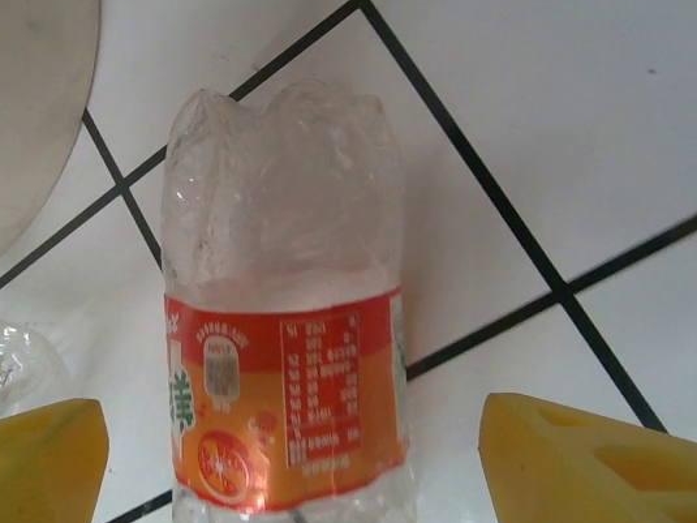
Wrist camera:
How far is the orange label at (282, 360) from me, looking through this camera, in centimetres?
10 cm
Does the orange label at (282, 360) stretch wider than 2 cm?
Yep
